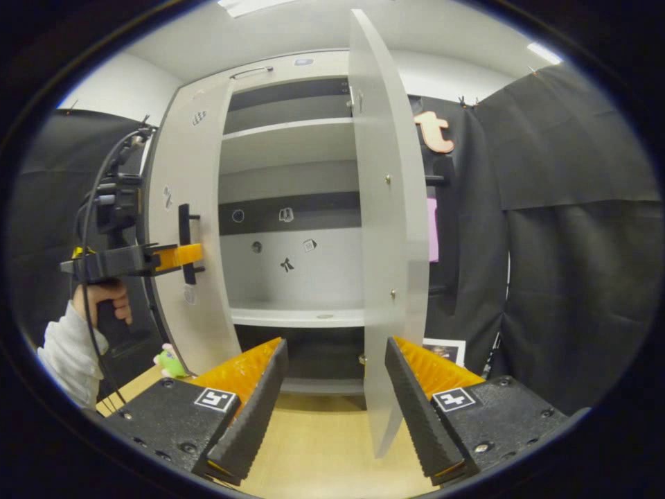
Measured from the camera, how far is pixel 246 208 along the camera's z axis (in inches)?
26.01

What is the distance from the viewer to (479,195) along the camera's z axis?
33.76 inches

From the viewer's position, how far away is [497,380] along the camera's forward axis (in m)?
0.061

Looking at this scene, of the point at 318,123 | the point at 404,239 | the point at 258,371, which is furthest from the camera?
the point at 318,123

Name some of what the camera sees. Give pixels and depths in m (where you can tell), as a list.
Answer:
- small green plush toy (169, 362): 0.519 m
- wooden floor (319, 450)

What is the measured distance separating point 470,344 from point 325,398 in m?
0.882

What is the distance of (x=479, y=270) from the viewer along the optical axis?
0.881 m

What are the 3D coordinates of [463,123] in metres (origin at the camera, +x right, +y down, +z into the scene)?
(0.686, -0.759, 0.837)

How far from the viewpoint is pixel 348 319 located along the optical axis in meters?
0.421

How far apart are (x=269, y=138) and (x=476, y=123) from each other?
1132 millimetres

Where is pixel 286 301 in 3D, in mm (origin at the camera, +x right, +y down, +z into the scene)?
(-144, 184, 664)

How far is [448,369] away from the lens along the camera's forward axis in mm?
89

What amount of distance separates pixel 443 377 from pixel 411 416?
0.028 meters

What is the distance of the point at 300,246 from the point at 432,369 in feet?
1.945

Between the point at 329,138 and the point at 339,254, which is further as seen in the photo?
the point at 339,254

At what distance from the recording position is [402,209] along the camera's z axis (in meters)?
0.128

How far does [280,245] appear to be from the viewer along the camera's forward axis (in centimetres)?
66.7

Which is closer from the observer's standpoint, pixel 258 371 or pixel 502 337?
pixel 258 371
